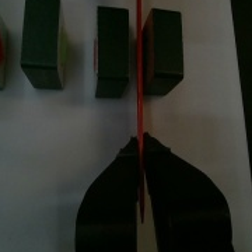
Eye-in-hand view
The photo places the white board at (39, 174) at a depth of 147 millimeters.
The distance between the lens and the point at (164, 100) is 163 millimeters.
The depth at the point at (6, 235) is 140 millimeters.
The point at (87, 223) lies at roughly 72 millimeters from the camera.
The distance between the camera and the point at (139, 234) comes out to 149 millimeters.
